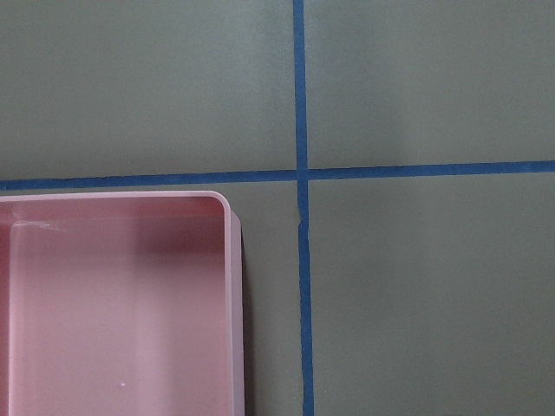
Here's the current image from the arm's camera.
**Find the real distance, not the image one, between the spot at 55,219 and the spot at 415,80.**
It comes to 36.5 cm.

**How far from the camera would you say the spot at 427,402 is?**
35.9 cm from the camera.

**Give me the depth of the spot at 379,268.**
Looks like 36.9 cm.

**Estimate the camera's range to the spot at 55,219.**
38.1 cm, roughly.

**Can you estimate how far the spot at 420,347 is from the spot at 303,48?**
Best guess: 30.1 cm.

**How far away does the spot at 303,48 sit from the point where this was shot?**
About 38.6 cm from the camera.

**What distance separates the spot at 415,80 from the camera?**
Somewhere near 37.8 cm.

